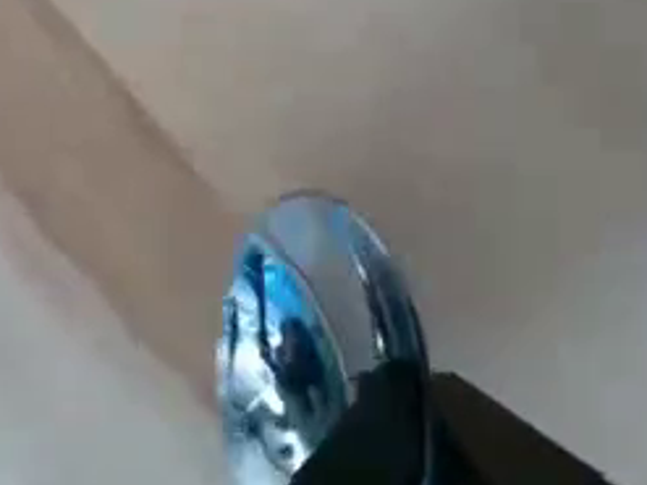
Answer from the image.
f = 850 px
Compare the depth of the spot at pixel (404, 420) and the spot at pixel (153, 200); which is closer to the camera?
The spot at pixel (404, 420) is in front.
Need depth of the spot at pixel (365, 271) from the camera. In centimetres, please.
11.8 centimeters, roughly.
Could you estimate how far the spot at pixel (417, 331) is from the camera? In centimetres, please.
It's 12.0 centimeters away.
